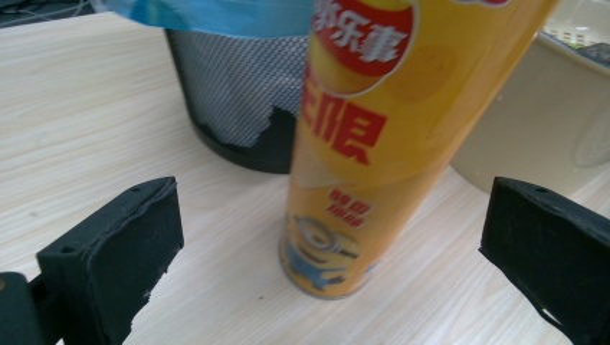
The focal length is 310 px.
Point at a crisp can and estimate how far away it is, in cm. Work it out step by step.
Position in the image: (360, 144)
Edge pixels: (306, 61), (450, 159)
Size in the image = sqrt((450 - 306)^2 + (159 - 61)^2) = 174 px
Real size ≈ 6.4 cm
Distance from the camera = focal length * real size / size in the image = 310 * 6.4 / 174 = 11.4 cm
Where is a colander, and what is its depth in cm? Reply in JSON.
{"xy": [531, 130], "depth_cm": 22.9}
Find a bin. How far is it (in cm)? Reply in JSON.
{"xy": [238, 108], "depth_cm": 22.4}
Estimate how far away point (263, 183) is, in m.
0.271
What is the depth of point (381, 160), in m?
0.110
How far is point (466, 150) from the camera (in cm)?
27.8
